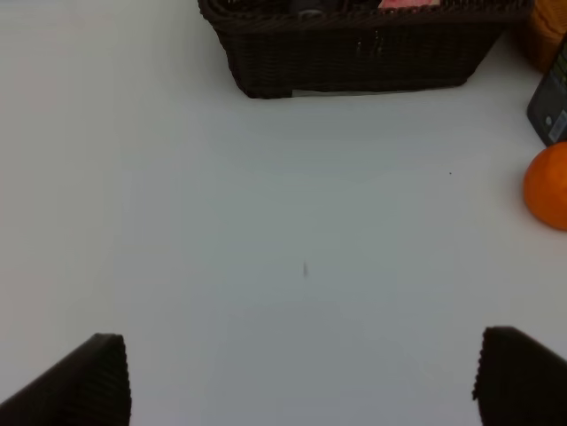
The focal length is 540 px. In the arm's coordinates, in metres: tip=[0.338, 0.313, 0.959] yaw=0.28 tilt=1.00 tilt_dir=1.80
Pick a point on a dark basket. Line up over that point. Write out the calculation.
Dark basket: pixel (354, 58)
Spot straight below the gripper: below the image
Error right in the image ≈ 0.079 m
Error up in the image ≈ 0.360 m
Image right, in the arm's axes = (cos(yaw), sin(yaw)) = (cos(0.28), sin(0.28)) = (0.961, 0.276)
Image up, in the arm's axes = (-sin(yaw), cos(yaw)) = (-0.276, 0.961)
Move = error right × image right + error up × image up = 0.079 × (0.961, 0.276) + 0.360 × (-0.276, 0.961) = (-0.023, 0.368) m
Target = tip + move = (0.338, 0.313) + (-0.023, 0.368) = (0.315, 0.681) m
Distance to move = √((-0.023)² + 0.368²) = 0.369 m
Lined up before the move (within 0.02 m)? 0.369 ≥ 0.02, so no
